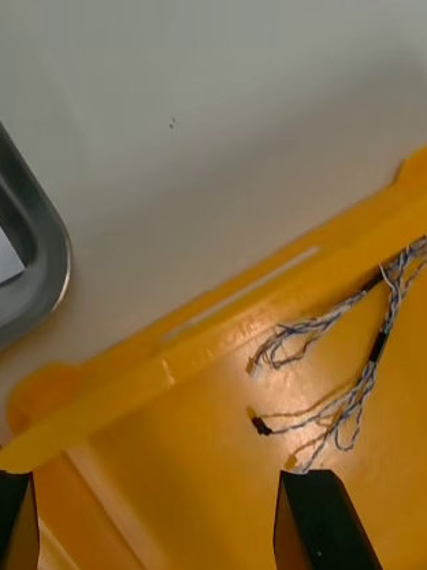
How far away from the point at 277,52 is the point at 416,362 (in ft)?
0.684

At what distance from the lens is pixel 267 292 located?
0.770 ft

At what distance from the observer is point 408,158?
31.4 cm

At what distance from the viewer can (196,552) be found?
34.7cm

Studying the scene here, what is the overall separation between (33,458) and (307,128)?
0.684 feet

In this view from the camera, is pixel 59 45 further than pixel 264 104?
No

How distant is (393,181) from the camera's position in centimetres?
31.6

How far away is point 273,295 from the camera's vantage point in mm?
234

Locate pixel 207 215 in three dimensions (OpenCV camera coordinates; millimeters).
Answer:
(-3, -37, 285)

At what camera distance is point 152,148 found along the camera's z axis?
26.4 centimetres

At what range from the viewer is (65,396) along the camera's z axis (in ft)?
0.864

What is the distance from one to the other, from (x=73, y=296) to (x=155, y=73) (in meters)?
0.119

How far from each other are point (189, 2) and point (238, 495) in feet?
0.919

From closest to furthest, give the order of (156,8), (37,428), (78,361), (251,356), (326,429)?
1. (37,428)
2. (156,8)
3. (78,361)
4. (251,356)
5. (326,429)

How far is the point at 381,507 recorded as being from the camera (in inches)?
15.16

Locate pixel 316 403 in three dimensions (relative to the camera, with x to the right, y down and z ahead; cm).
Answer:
(6.1, 7.0, 34.1)

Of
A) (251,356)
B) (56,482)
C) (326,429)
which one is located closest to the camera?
(56,482)

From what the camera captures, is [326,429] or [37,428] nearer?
[37,428]

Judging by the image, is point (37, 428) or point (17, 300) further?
point (17, 300)

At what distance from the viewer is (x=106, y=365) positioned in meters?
0.277

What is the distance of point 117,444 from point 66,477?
3.4 cm

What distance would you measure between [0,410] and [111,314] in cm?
7.6

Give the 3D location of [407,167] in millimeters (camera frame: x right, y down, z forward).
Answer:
(110, -67, 313)
